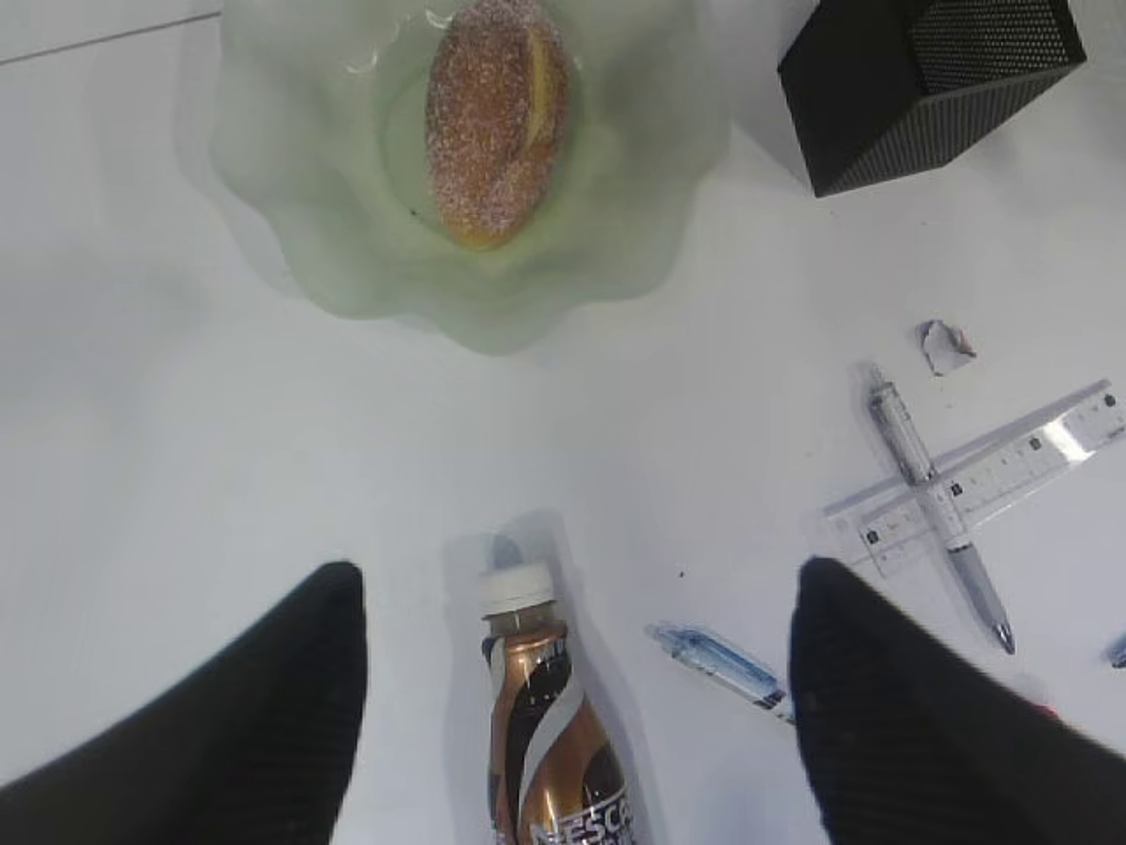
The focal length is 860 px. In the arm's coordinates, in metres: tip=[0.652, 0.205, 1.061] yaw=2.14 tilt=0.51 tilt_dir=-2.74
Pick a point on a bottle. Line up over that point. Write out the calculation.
Bottle: pixel (556, 782)
Where the gripper would land: (514, 544)
Offset right in the picture ≈ 0.016 m
Offset up in the picture ≈ -0.088 m
Picture right, in the arm's axes = (cos(yaw), sin(yaw)) = (cos(2.14), sin(2.14)) = (-0.539, 0.842)
Picture up, in the arm's axes = (-sin(yaw), cos(yaw)) = (-0.842, -0.539)
Move = offset right × picture right + offset up × picture up = 0.016 × (-0.539, 0.842) + (-0.088) × (-0.842, -0.539) = (0.065, 0.061) m
Target = tip + move = (0.652, 0.205) + (0.065, 0.061) = (0.717, 0.266) m
Length of the move = √(0.065² + 0.061²) = 0.089 m
Lined up already (within 0.02 m)? 0.089 ≥ 0.02, so no
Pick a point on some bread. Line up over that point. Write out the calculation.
Bread: pixel (498, 95)
Where the gripper would land: (514, 544)
Offset right in the picture ≈ -0.011 m
Offset up in the picture ≈ 0.186 m
Picture right, in the arm's axes = (cos(yaw), sin(yaw)) = (cos(2.14), sin(2.14)) = (-0.539, 0.842)
Picture up, in the arm's axes = (-sin(yaw), cos(yaw)) = (-0.842, -0.539)
Move = offset right × picture right + offset up × picture up = -0.011 × (-0.539, 0.842) + 0.186 × (-0.842, -0.539) = (-0.151, -0.110) m
Target = tip + move = (0.652, 0.205) + (-0.151, -0.110) = (0.501, 0.095) m
Length of the move = √((-0.151)² + (-0.110)²) = 0.187 m
Lined up already (within 0.02 m)? 0.187 ≥ 0.02, so no
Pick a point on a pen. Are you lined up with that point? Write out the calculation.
Pen: pixel (889, 412)
Where the gripper would land: (514, 544)
Offset right in the picture ≈ 0.178 m
Offset up in the picture ≈ 0.063 m
Picture right, in the arm's axes = (cos(yaw), sin(yaw)) = (cos(2.14), sin(2.14)) = (-0.539, 0.842)
Picture up, in the arm's axes = (-sin(yaw), cos(yaw)) = (-0.842, -0.539)
Move = offset right × picture right + offset up × picture up = 0.178 × (-0.539, 0.842) + 0.063 × (-0.842, -0.539) = (-0.149, 0.116) m
Target = tip + move = (0.652, 0.205) + (-0.149, 0.116) = (0.503, 0.321) m
Length of the move = √((-0.149)² + 0.116²) = 0.189 m
Lined up (within 0.02 m)? 0.189 ≥ 0.02, so no
